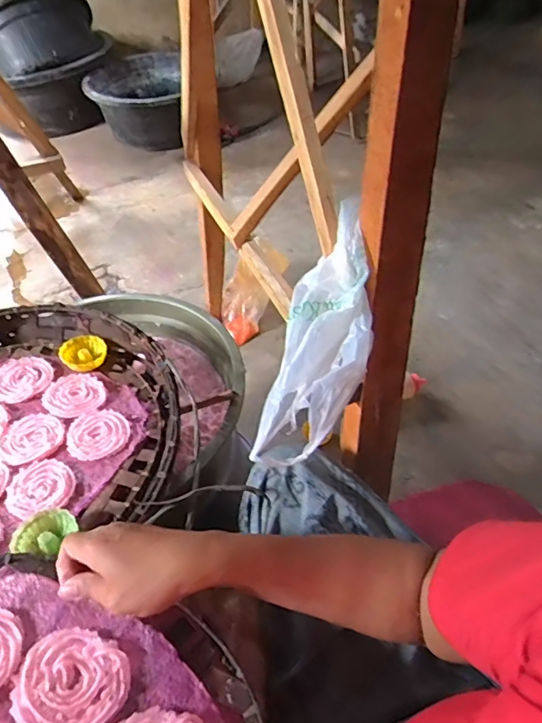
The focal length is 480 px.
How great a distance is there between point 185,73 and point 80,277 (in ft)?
1.442

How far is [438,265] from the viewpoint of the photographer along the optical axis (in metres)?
1.350

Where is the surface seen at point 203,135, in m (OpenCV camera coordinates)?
(-0.120, -0.403, 0.864)

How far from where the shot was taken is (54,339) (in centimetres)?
72.7

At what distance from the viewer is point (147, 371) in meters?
0.694

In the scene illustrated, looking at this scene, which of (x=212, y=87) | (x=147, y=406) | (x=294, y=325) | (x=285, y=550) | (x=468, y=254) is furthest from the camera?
(x=468, y=254)

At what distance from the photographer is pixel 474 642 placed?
329 mm

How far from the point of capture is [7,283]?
143.6cm

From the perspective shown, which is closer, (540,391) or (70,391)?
(70,391)

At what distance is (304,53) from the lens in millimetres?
2051

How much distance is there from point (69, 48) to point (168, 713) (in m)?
2.204

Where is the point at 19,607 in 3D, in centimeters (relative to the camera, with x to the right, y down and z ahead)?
(-20.3, 19.8, 39.0)

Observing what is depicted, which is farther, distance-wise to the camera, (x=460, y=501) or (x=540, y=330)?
(x=540, y=330)

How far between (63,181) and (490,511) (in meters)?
1.620

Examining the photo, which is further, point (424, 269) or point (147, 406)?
point (424, 269)

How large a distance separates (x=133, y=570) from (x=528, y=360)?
1.049 meters

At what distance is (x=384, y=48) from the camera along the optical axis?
0.331m

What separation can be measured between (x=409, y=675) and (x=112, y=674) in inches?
10.85

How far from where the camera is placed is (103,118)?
194.4 cm

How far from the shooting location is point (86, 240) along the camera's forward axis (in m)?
1.545

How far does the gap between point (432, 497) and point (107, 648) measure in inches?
25.56

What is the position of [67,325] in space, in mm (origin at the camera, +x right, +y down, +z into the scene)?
(-303, -53, 722)

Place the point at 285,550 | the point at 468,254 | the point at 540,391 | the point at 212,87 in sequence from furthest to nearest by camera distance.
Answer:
the point at 468,254 → the point at 540,391 → the point at 212,87 → the point at 285,550
